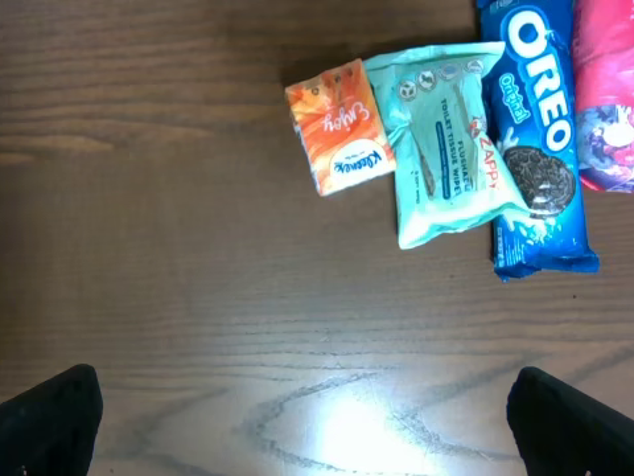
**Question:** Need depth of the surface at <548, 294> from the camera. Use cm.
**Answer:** 30.1 centimetres

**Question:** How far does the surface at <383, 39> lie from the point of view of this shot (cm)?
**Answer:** 30.1 centimetres

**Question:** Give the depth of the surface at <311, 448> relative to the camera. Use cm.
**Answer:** 30.8 centimetres

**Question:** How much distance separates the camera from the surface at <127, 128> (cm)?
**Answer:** 30.7 centimetres

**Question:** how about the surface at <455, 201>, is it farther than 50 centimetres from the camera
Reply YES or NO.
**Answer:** NO

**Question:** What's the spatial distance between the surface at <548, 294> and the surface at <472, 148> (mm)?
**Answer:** 124 millimetres

